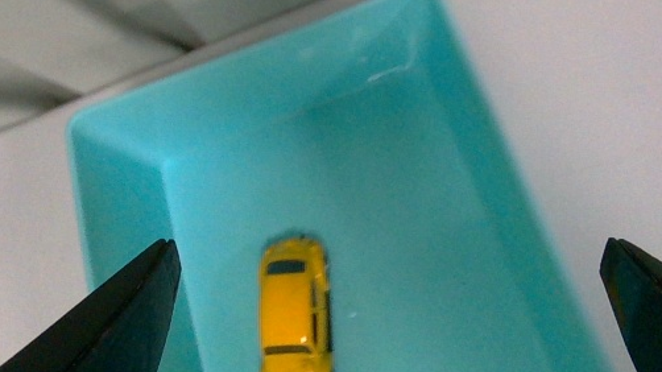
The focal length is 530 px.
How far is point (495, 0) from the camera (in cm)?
40.5
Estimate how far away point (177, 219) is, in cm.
39.3
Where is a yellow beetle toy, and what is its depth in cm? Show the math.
Position in the image: (297, 341)
Opposite edges: (260, 322), (330, 322)
Size in the image = 330 - 260 = 70 px
Physical size: about 4.5 cm
Distance from the camera = focal length * physical size / size in the image = 530 * 4.5 / 70 = 34.1 cm
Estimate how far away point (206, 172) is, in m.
0.40
